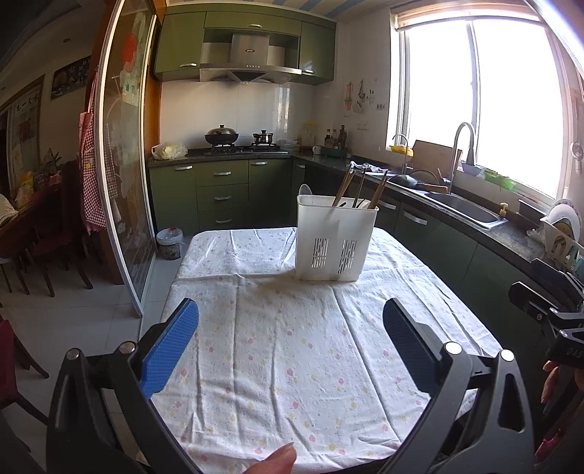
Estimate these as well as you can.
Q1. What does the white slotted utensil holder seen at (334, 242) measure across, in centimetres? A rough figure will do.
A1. 14 cm, roughly.

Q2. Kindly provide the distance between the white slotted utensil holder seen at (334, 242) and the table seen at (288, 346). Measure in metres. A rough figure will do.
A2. It's about 0.20 m.

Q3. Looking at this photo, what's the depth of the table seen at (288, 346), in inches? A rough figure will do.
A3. I'd estimate 12 in.

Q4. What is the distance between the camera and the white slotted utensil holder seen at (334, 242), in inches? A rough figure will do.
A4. About 16 in from the camera.

